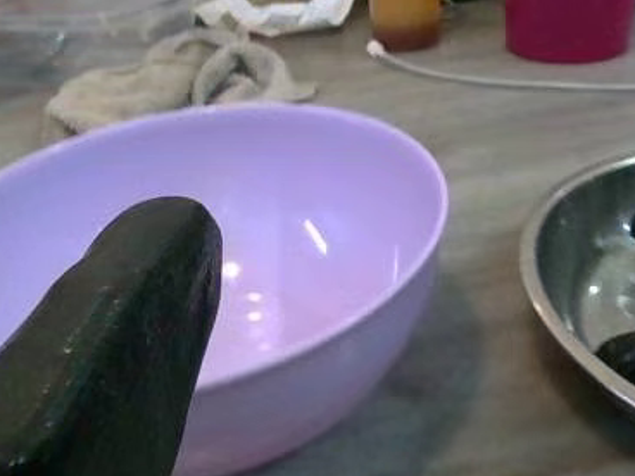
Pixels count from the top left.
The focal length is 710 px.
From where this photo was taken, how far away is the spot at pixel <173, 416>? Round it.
About 9 centimeters
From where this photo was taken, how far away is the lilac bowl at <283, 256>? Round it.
About 25 centimeters
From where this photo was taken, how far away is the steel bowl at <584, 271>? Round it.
About 23 centimeters
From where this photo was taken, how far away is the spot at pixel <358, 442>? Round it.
About 20 centimeters
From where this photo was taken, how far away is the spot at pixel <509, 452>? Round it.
About 18 centimeters
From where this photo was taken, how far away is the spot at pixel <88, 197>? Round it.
About 24 centimeters
